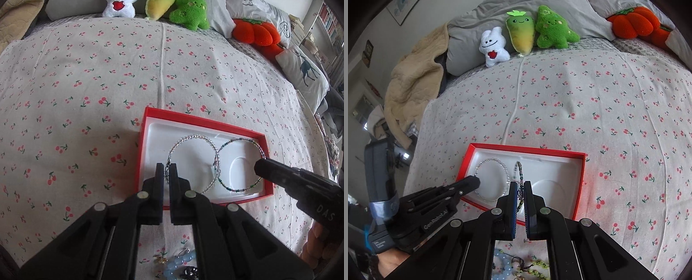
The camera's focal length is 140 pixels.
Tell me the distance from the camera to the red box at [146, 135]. about 13.3 cm
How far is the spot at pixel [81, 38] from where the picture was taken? about 18.8 cm
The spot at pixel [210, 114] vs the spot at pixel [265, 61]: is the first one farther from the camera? nope
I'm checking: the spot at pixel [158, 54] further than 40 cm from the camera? nope
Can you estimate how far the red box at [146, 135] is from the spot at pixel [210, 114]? about 12.8 cm
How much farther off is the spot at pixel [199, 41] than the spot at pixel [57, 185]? about 16.6 cm
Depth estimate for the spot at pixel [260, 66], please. about 38.9 cm
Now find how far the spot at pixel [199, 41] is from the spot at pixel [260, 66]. about 29.3 cm
